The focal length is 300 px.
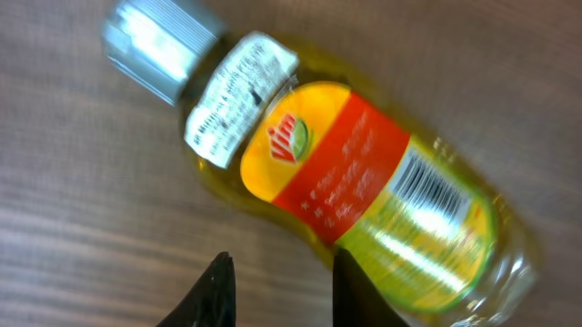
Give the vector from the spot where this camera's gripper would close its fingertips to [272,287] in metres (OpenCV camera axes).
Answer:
(-0.009, 0.025, 0.045)

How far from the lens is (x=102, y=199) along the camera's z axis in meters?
0.12

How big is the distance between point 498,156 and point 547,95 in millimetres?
38

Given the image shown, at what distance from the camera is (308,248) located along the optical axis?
0.458 ft

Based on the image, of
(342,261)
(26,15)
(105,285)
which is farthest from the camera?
(105,285)

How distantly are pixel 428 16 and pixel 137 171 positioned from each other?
5.50 inches

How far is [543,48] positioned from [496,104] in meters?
0.03

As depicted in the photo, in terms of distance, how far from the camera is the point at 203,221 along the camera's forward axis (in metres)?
0.13

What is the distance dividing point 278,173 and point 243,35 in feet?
0.19

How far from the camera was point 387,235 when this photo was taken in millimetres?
103

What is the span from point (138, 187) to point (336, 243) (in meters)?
0.08

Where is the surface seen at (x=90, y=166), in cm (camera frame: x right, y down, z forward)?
(-8.0, 0.1, 11.6)

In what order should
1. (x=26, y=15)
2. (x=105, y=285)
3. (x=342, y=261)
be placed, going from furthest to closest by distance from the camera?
1. (x=105, y=285)
2. (x=26, y=15)
3. (x=342, y=261)

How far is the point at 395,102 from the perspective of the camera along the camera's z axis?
0.13 m

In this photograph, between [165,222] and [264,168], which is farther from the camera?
[165,222]

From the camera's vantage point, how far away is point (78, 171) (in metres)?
0.12

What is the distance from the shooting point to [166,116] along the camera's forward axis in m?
0.12

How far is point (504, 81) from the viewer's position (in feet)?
0.46

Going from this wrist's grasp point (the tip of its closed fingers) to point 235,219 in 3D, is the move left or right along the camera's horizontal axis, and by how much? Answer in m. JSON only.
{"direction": "left", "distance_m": 0.024}

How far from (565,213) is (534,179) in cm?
3.1

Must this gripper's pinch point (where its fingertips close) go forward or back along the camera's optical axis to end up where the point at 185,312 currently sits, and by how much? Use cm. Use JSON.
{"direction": "back", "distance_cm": 3.8}

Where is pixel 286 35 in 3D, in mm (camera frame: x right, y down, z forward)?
(-2, -52, 119)

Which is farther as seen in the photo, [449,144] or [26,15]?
[449,144]

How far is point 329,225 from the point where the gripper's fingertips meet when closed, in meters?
0.02

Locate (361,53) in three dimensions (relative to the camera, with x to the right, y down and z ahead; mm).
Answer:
(30, -47, 126)

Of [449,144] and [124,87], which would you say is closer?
[124,87]

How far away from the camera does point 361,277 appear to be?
7.2cm
